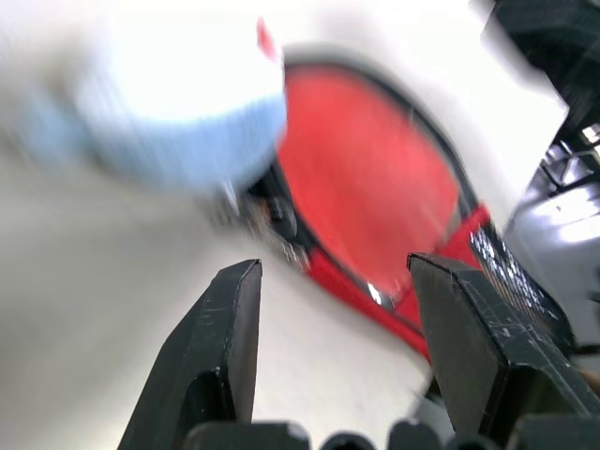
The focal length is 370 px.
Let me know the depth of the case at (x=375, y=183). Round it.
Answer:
23 centimetres
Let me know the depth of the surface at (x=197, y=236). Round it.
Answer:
17 centimetres
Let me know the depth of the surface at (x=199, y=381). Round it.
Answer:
6 centimetres
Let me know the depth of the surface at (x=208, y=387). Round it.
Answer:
6 centimetres
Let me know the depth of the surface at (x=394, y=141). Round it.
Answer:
26 centimetres
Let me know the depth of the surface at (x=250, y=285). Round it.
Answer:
9 centimetres
